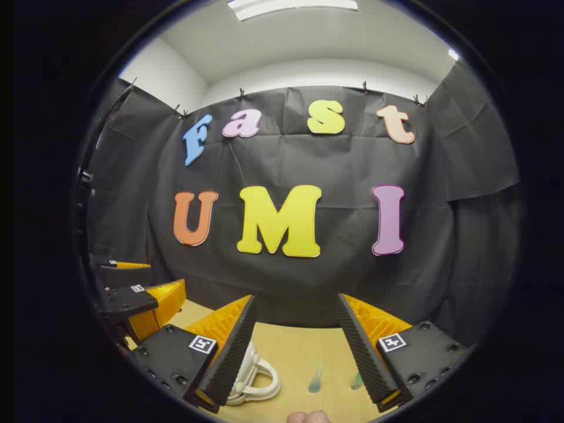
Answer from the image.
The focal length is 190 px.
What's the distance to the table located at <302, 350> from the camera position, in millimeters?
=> 473 mm.
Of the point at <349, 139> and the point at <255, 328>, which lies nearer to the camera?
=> The point at <255, 328>.
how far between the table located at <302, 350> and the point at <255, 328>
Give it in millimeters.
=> 252 mm.
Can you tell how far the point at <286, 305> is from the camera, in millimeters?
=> 703 mm.
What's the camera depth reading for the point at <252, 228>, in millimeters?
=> 831 mm.
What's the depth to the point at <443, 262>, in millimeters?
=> 601 mm.
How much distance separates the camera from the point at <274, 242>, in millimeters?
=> 789 mm.
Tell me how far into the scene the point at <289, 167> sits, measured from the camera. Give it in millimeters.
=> 864 mm.
